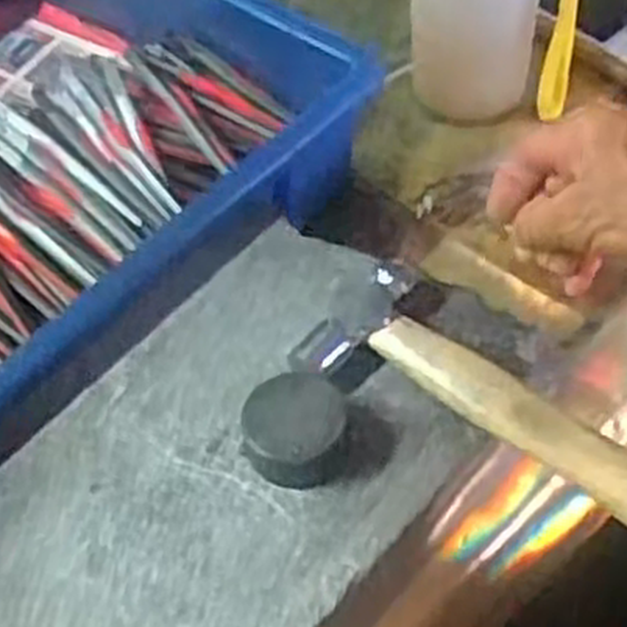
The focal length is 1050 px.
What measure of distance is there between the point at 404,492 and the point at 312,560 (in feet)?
0.137

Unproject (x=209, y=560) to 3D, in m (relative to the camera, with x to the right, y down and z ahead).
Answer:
(-0.036, 0.086, 0.358)

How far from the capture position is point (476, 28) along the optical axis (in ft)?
1.777

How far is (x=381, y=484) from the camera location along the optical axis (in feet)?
1.227

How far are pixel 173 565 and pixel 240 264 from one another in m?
0.141

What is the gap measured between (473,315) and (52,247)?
0.606ft

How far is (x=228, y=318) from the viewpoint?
0.430 meters

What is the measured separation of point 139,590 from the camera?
355mm

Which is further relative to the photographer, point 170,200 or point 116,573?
point 170,200

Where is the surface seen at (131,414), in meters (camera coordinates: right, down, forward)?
(-0.069, 0.039, 0.397)

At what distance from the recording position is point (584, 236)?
431 millimetres

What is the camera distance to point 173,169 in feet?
1.630

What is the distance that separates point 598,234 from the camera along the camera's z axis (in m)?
0.425

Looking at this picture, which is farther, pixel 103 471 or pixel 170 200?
pixel 170 200

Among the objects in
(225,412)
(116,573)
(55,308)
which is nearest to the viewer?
(116,573)

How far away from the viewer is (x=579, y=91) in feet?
1.913

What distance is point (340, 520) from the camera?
367 millimetres

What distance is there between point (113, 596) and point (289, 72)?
274mm

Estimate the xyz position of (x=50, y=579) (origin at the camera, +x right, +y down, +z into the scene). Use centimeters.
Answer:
(-9.3, 9.4, 35.9)

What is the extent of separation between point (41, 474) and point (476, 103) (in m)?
0.309

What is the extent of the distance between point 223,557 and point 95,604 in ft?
0.155

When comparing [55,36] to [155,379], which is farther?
[55,36]

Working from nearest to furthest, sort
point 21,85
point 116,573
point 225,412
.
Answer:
point 116,573, point 225,412, point 21,85
